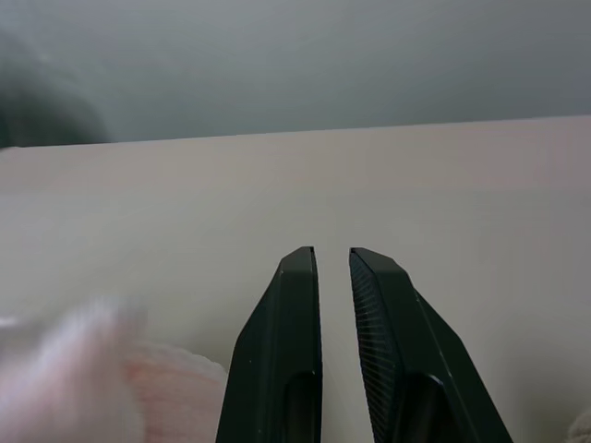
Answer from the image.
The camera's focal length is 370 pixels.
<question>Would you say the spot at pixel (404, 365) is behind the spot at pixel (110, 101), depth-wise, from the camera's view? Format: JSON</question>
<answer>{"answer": false}</answer>
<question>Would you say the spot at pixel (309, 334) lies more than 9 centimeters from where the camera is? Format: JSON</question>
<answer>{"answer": false}</answer>
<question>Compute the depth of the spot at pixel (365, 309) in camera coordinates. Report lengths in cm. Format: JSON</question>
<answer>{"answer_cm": 8}</answer>
